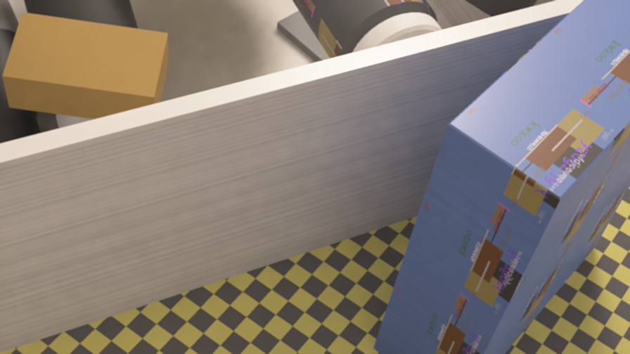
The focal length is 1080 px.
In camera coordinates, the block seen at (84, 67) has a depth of 25.5 inches.
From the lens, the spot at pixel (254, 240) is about 26.4 inches away.
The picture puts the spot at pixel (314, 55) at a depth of 32.1 inches.
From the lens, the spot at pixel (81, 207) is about 22.3 inches away.
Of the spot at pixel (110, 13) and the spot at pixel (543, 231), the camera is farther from the spot at pixel (110, 13).
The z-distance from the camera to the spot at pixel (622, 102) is 20.9 inches.
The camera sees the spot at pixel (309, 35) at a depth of 32.5 inches.
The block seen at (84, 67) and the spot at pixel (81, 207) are 4.5 inches apart.
